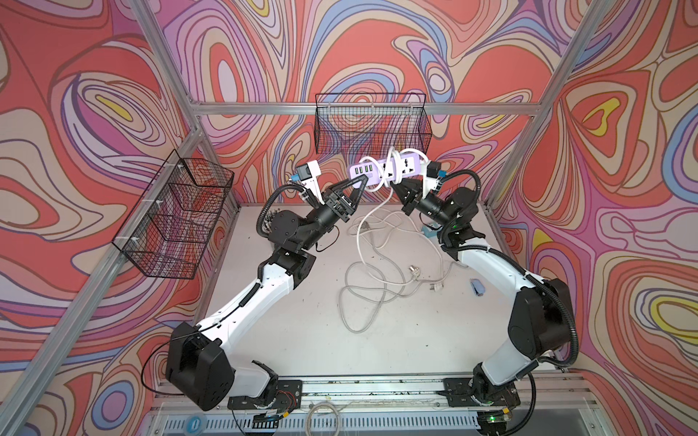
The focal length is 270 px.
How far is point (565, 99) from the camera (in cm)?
83.2
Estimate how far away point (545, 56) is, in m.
0.811
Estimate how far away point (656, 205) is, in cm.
58.4
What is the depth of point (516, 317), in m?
0.482
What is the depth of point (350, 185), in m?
0.558
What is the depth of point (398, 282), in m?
0.976
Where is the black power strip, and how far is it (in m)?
(381, 268), 1.012 m
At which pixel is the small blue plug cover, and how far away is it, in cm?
(477, 287), 93.4 cm
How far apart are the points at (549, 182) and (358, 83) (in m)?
0.713
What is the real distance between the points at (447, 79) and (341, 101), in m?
0.357
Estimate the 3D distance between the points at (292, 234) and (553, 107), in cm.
97.0
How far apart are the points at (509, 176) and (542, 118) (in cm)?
25.1
